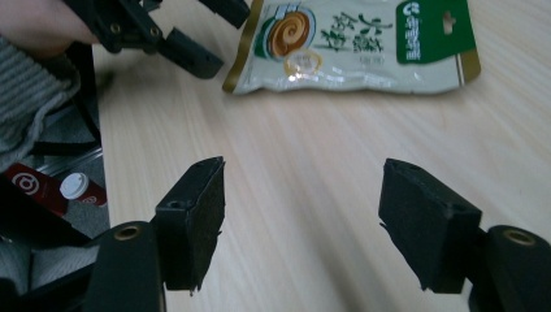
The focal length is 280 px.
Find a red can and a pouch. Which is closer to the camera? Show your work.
Red can: at (40, 186), depth ≈ 99.8 cm
Pouch: at (364, 44), depth ≈ 22.1 cm
Depths: 22.1 < 99.8
Closer to the camera: pouch
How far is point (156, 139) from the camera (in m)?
0.240
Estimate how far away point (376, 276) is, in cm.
15.2
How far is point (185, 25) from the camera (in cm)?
31.4
